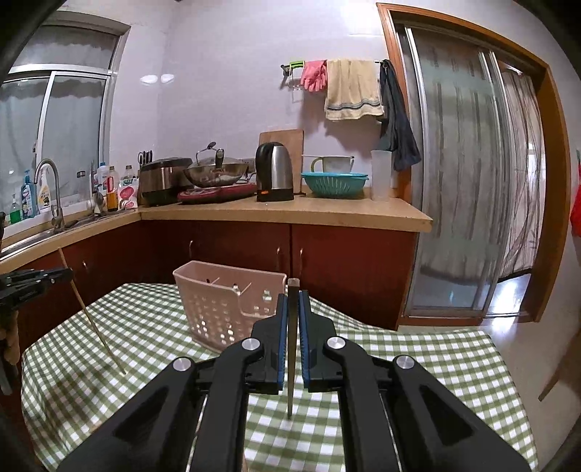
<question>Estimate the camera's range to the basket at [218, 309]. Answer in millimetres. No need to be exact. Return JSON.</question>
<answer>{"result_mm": 312}</answer>
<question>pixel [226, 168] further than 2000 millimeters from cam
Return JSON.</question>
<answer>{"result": false}</answer>
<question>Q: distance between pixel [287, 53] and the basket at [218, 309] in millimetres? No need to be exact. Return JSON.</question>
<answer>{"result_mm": 1395}</answer>
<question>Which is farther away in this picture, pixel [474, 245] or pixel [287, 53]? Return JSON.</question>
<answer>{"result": "pixel [474, 245]"}</answer>
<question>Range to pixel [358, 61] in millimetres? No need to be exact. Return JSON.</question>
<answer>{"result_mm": 805}</answer>
